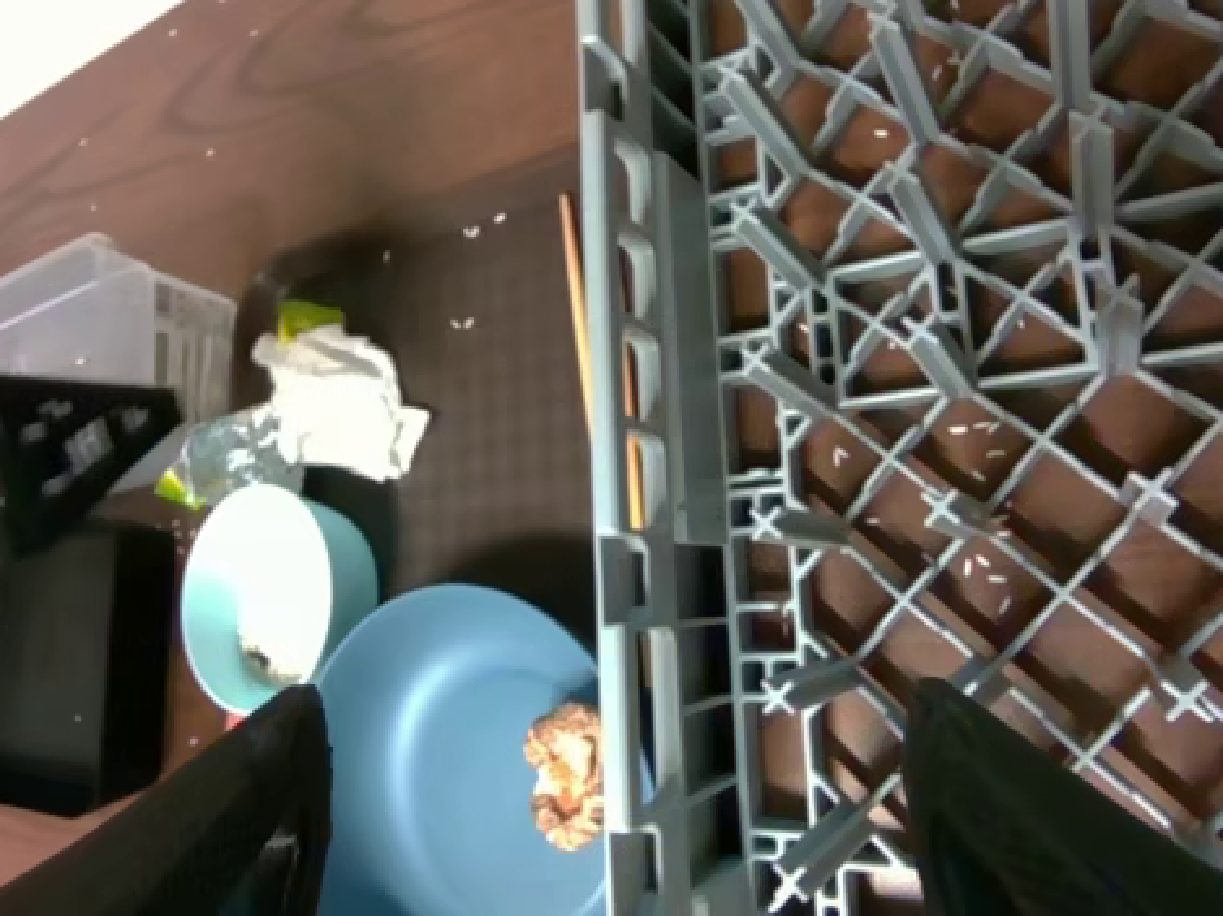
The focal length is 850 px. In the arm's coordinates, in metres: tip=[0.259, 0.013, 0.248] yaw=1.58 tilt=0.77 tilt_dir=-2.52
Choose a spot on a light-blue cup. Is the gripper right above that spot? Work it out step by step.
Light-blue cup: at (282, 555)
Spot straight below the gripper: (957, 646)
Gap right in the picture ≈ -0.354 m
Gap up in the picture ≈ 0.040 m
Picture right, in the arm's axes = (cos(yaw), sin(yaw)) = (cos(1.58), sin(1.58)) = (-0.009, 1.000)
Picture up, in the arm's axes = (-sin(yaw), cos(yaw)) = (-1.000, -0.009)
Move = gap right × picture right + gap up × picture up = -0.354 × (-0.009, 1.000) + 0.040 × (-1.000, -0.009) = (-0.037, -0.354) m
New position = tip + move = (0.259, 0.013) + (-0.037, -0.354) = (0.222, -0.341) m
Distance to move = √((-0.037)² + (-0.354)²) = 0.356 m
Lined up (within 0.02 m)? 0.356 ≥ 0.02, so no
